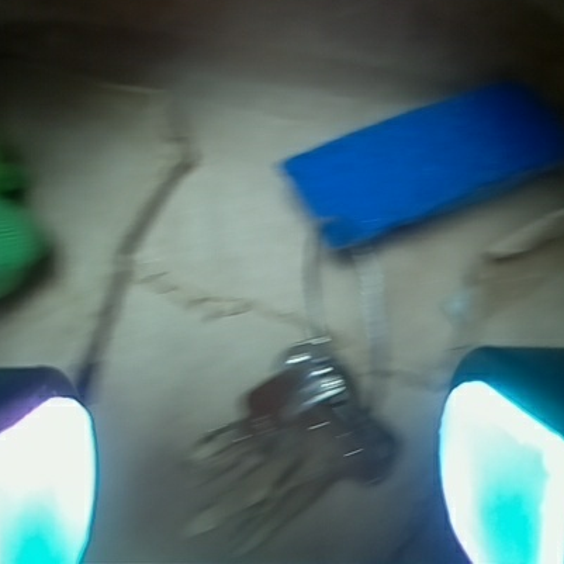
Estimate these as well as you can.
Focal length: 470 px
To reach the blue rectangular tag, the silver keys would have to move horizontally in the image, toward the right.
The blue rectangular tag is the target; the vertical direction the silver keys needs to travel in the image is up.
